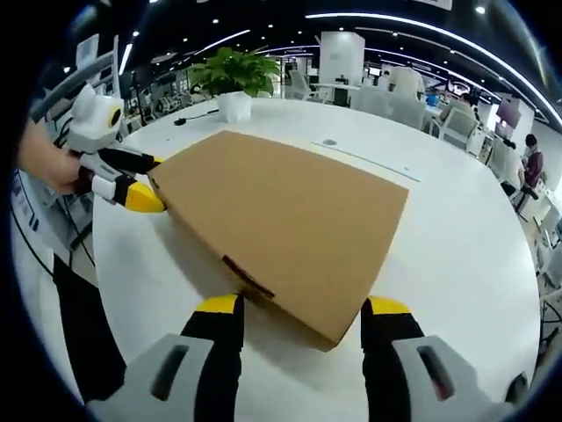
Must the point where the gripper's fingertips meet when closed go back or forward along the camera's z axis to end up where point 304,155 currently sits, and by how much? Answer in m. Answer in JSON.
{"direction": "forward", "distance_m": 0.057}

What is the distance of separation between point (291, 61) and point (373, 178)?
21.353 ft

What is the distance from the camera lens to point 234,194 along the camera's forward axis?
0.144 metres

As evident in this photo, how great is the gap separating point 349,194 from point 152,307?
0.824 ft

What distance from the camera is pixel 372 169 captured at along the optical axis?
1.229 feet

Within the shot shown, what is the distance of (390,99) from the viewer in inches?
34.64

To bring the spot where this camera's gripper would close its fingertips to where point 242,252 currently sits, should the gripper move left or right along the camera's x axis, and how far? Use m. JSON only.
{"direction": "left", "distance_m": 0.042}

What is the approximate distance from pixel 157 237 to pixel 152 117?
6149mm

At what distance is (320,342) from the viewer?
0.276 feet

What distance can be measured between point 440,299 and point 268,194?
9.37 inches

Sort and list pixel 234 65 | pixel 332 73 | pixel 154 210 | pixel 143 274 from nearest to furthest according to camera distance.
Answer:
1. pixel 154 210
2. pixel 143 274
3. pixel 234 65
4. pixel 332 73

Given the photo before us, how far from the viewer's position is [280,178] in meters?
0.157

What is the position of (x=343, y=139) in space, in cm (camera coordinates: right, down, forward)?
(14.7, -22.3, 50.4)

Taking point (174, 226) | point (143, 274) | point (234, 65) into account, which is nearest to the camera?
point (143, 274)

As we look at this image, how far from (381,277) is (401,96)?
116.1 cm

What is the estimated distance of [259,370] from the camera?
12.2 centimetres

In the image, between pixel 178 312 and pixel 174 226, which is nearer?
pixel 178 312

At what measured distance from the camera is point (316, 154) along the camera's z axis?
7.30 inches

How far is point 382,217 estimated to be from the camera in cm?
12.3

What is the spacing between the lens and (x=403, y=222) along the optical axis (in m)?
0.258

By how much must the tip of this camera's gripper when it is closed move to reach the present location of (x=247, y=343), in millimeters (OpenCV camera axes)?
(-56, 68, 14)

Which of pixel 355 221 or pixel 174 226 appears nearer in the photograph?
pixel 355 221

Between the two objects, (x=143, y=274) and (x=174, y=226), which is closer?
(x=143, y=274)

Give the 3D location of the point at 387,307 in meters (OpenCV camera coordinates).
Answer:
(0.051, 0.051, 0.083)

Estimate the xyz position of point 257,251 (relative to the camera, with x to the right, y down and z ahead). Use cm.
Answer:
(-2.2, 2.1, 10.7)

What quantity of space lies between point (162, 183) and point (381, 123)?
84.8 cm

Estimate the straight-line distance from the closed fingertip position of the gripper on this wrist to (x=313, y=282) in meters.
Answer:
0.040
